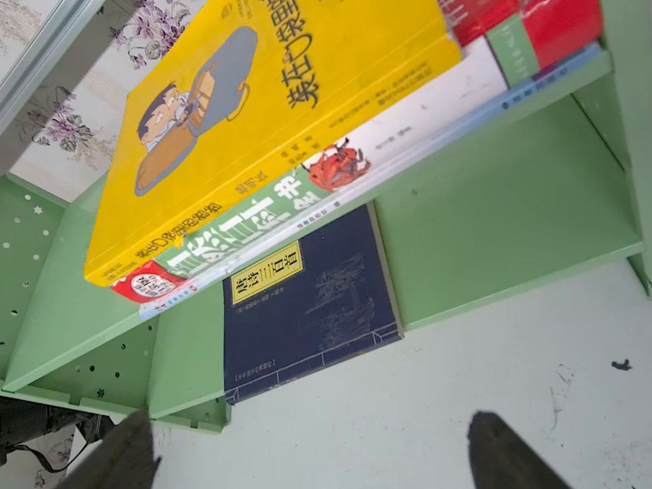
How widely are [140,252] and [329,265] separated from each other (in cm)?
19.7

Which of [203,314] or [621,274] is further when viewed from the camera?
[203,314]

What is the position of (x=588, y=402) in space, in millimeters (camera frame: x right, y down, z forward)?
(204, 113, 346)

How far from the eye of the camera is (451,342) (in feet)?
1.398

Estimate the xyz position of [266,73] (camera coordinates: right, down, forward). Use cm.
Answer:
(-2.8, -7.3, 17.9)

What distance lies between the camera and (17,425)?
18.94 inches

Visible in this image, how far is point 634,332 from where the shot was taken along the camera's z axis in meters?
0.344

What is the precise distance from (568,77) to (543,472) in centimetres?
12.5

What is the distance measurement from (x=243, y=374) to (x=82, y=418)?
323 mm

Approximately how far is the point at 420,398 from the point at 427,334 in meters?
0.058

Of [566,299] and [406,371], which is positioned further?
[406,371]

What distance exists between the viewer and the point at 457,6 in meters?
0.141

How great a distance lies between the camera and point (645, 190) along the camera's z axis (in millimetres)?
209

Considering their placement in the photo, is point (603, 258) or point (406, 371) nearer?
point (603, 258)

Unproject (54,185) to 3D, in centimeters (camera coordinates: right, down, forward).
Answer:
(-45.7, -9.4, 65.3)

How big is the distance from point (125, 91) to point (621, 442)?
25.40 inches

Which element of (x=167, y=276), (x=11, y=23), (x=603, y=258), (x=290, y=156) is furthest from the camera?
(x=11, y=23)

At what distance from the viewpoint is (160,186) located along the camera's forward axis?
0.666 ft

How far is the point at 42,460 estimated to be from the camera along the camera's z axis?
0.785 metres

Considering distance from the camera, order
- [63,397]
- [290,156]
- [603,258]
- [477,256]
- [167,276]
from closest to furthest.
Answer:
[290,156] → [167,276] → [603,258] → [477,256] → [63,397]

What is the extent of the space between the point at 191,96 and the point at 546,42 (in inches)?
6.78

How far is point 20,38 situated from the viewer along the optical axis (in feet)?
1.552

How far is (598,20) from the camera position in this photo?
0.132m
